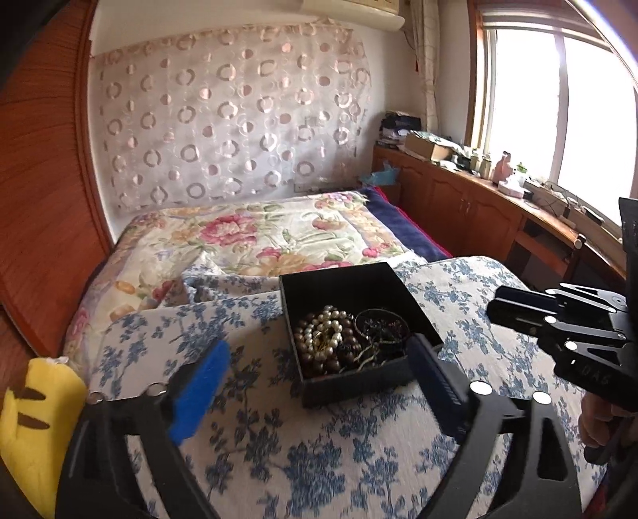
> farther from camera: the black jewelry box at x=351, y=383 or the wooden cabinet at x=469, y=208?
The wooden cabinet.
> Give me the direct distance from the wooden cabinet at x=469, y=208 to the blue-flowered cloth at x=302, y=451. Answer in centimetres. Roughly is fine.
155 cm.
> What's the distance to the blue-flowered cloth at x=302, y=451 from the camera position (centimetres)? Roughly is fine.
16 cm.
